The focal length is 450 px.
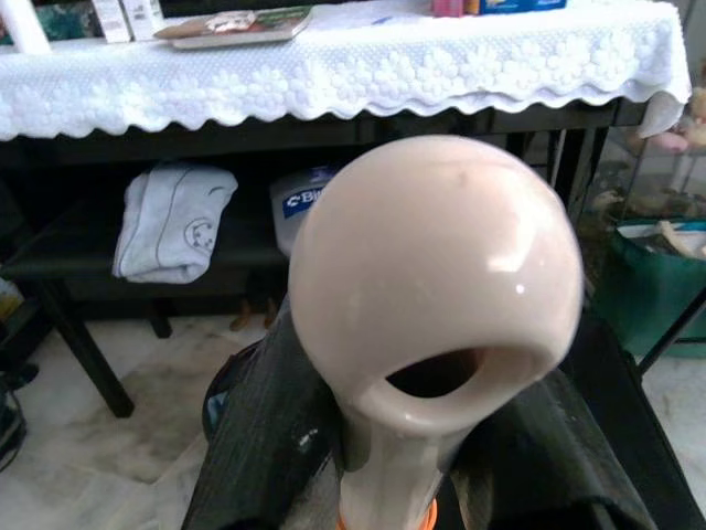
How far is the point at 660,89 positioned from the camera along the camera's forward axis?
1.949 ft

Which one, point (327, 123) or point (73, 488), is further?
point (73, 488)

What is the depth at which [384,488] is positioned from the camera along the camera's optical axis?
0.080m

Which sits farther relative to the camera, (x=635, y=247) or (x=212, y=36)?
(x=635, y=247)

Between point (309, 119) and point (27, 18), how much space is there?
0.451m

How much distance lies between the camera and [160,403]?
3.386 ft

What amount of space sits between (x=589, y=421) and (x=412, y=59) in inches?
24.38

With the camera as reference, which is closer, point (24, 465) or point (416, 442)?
point (416, 442)

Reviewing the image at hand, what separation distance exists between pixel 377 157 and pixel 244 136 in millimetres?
657

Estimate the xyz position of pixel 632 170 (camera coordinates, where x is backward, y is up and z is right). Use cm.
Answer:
(-107.4, 22.9, 66.2)

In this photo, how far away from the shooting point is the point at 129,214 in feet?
2.397

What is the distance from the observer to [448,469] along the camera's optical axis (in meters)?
0.078

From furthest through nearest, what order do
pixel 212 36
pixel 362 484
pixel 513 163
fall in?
pixel 212 36, pixel 362 484, pixel 513 163

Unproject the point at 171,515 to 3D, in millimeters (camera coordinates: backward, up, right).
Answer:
(-820, -454, -337)

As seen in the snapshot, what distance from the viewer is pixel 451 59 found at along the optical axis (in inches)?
23.65

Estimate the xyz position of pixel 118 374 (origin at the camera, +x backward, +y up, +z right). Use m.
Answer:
(-1.122, -0.271, -0.593)

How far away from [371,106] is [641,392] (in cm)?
61.2

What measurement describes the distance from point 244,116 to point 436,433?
656 millimetres

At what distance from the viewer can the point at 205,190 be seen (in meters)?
0.758

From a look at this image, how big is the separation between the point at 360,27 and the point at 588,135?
417 mm

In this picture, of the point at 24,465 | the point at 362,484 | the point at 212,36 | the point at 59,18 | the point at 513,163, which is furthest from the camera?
the point at 24,465

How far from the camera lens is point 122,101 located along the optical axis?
2.102ft

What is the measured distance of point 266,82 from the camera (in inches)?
24.52
